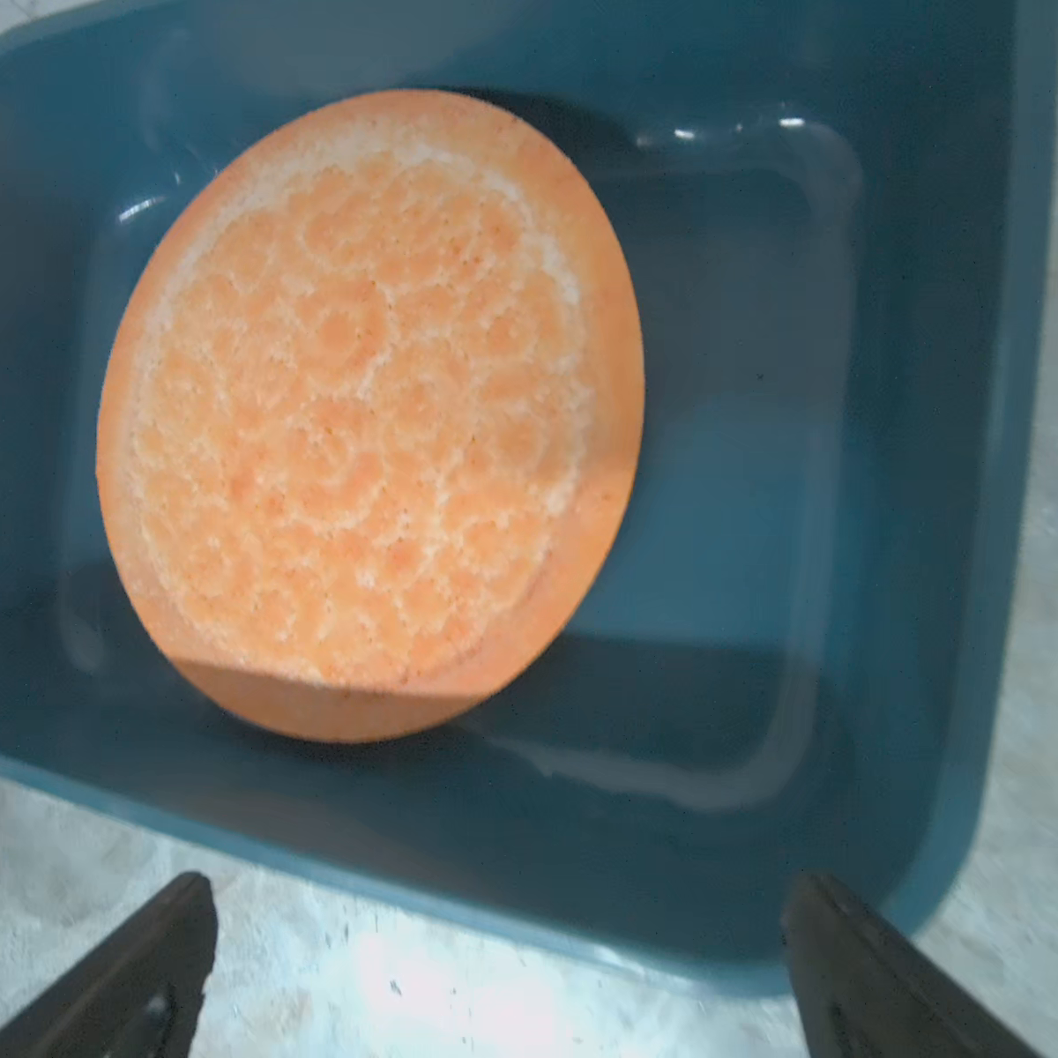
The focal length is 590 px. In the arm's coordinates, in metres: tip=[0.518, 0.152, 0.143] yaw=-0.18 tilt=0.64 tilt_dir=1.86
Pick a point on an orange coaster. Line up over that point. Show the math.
Orange coaster: at (368, 413)
Going straight down, the gripper lands at: (616, 741)
Gap right in the image ≈ -0.081 m
Gap up in the image ≈ 0.106 m
Image right, in the arm's axes = (cos(yaw), sin(yaw)) = (cos(-0.18), sin(-0.18)) = (0.984, -0.179)
Image up, in the arm's axes = (-sin(yaw), cos(yaw)) = (0.179, 0.984)
Move = gap right * image right + gap up * image up = -0.081 * (0.984, -0.179) + 0.106 * (0.179, 0.984) = (-0.061, 0.119) m
Goal = tip + move = (0.518, 0.152) + (-0.061, 0.119) = (0.457, 0.271) m
Length of the move = sqrt((-0.061)^2 + 0.119^2) = 0.134 m
Lined up already (within 0.02 m)? 0.134 >= 0.02, so no
